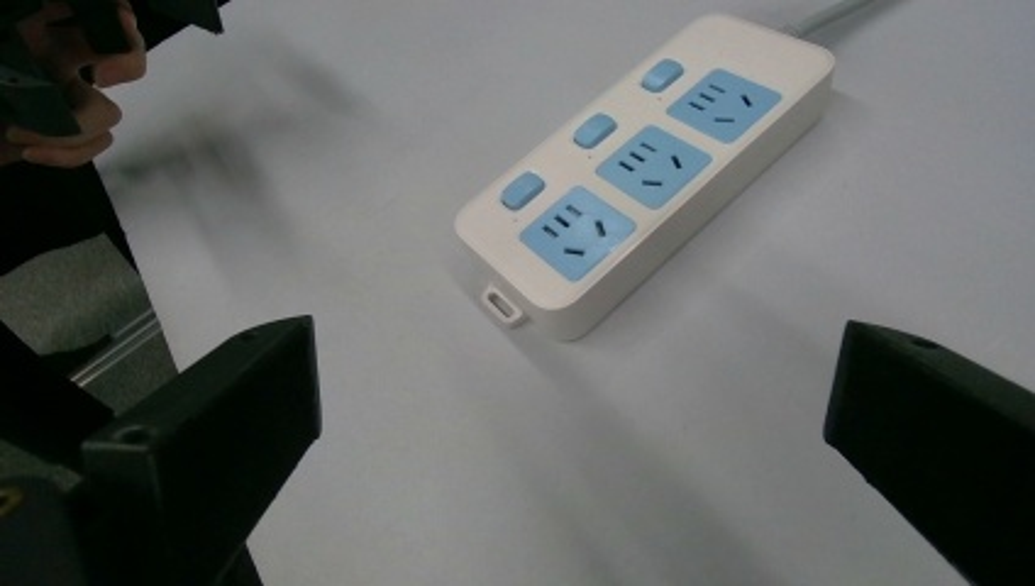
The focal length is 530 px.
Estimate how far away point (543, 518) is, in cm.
18.4
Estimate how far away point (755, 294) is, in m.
0.205
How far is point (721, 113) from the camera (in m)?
0.216
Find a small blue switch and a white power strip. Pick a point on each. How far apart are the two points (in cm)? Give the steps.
Small blue switch: at (526, 186), depth ≈ 22.0 cm
White power strip: at (572, 225), depth ≈ 20.7 cm
Difference in the image plane ≈ 2.5 cm
Depth difference = 22.0 - 20.7 = 1.3 cm
Distance = √(difference in the image plane² + depth difference²) = √(2.5² + 1.3²) = 2.8 cm
